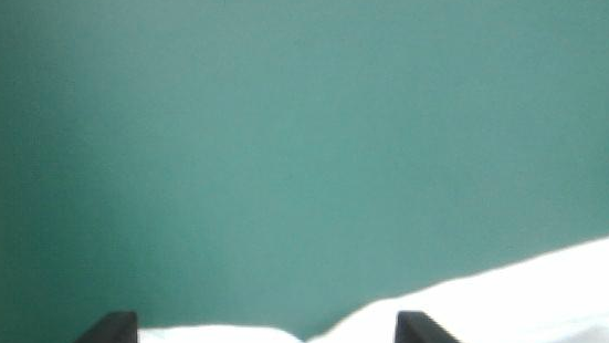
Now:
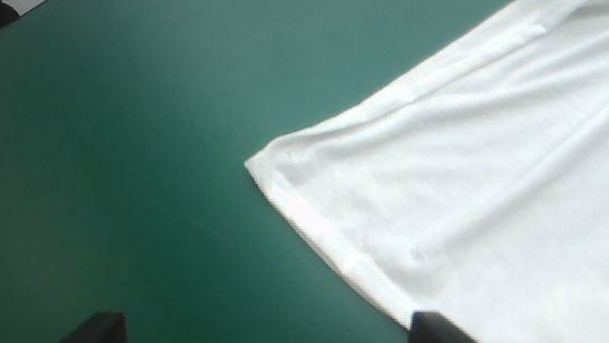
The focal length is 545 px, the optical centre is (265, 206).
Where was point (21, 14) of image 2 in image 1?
out of view
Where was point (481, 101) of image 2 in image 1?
out of view
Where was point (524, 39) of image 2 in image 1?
out of view
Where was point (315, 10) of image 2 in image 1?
[482, 53]
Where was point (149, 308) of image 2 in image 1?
out of view
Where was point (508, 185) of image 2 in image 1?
out of view
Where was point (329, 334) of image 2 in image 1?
out of view
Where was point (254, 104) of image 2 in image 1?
[351, 220]
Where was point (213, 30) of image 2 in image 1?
[276, 41]
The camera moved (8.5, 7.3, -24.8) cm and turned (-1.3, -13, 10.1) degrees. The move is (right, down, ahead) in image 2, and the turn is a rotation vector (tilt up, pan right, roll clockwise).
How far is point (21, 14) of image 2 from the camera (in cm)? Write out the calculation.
Match in image 1: out of view, so can't triangulate
Depth by eye ≈ 52.1 cm
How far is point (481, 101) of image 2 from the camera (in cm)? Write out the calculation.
Match in image 1: out of view, so can't triangulate
Depth by eye ≈ 40.3 cm
